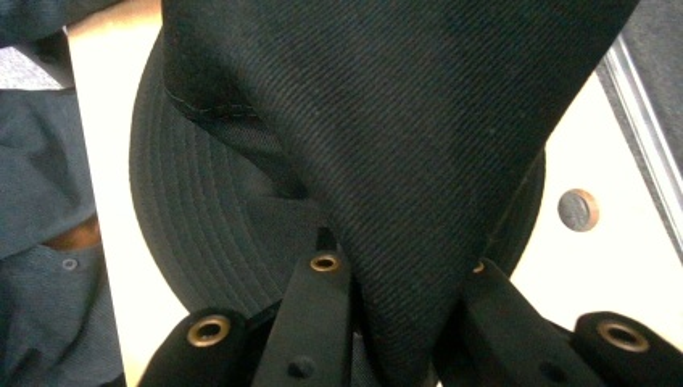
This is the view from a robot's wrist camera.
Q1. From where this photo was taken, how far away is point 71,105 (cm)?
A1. ~43 centimeters

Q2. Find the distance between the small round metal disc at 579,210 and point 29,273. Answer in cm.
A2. ~59 centimeters

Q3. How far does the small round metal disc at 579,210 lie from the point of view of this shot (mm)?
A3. ~386 millimeters

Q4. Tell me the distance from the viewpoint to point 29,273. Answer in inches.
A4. ~14 inches

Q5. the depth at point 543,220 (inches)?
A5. ~15 inches

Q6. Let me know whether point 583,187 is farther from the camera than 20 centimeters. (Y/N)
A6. Y

